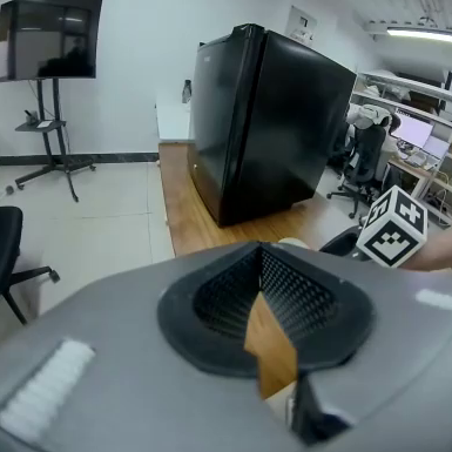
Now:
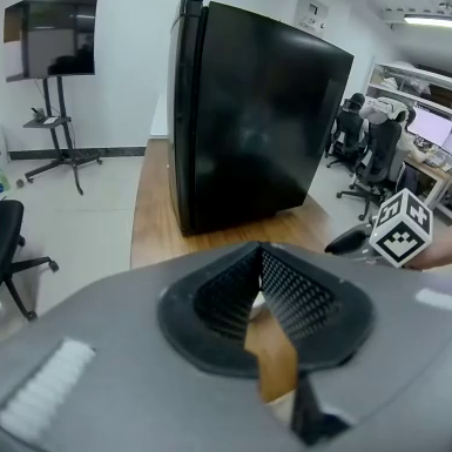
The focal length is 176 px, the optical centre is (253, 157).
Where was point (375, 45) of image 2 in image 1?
[358, 55]
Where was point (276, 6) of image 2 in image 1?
[270, 19]
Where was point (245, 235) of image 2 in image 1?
[271, 224]
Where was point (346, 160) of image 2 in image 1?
[333, 163]
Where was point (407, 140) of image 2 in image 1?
[391, 142]
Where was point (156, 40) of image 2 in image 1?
[155, 47]
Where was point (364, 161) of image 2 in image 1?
[352, 163]
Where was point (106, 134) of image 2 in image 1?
[98, 140]
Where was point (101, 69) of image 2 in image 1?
[100, 73]
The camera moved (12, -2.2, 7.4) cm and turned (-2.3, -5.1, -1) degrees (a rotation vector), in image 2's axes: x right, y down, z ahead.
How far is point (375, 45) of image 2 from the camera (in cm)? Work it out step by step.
In image 1: (358, 55)
Lens distortion: too large to triangulate
Depth by eye ≈ 243.6 cm
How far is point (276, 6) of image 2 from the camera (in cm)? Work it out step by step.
In image 1: (270, 19)
Lens distortion: too large to triangulate
Depth by eye ≈ 157.0 cm
